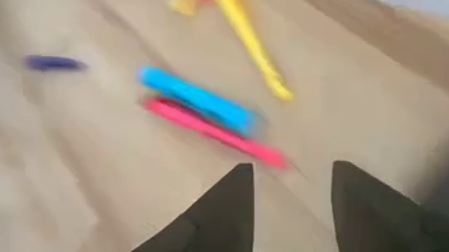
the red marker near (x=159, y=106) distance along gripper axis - 0.220m
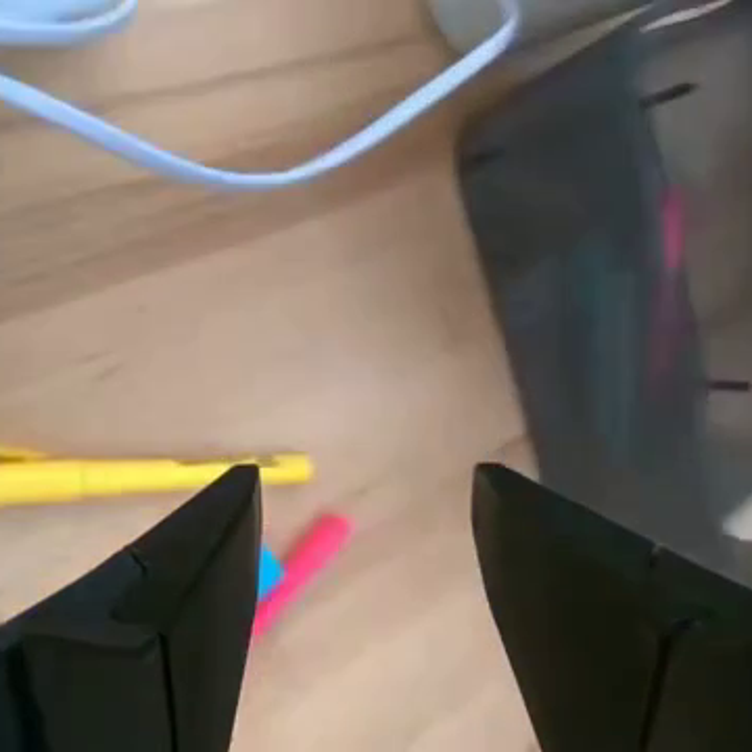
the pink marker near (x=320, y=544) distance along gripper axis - 0.103m
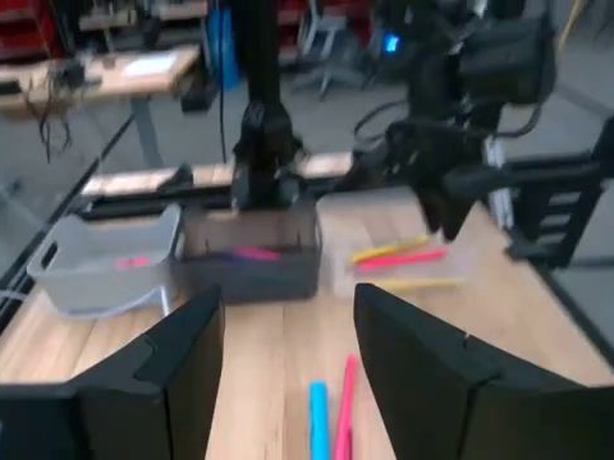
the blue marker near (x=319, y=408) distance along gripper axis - 0.228m
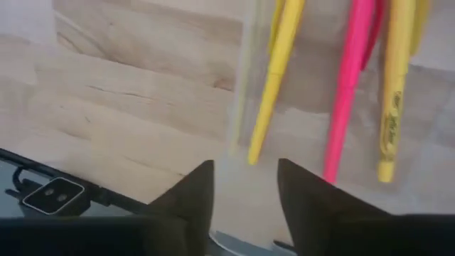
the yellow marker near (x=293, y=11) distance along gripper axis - 0.059m
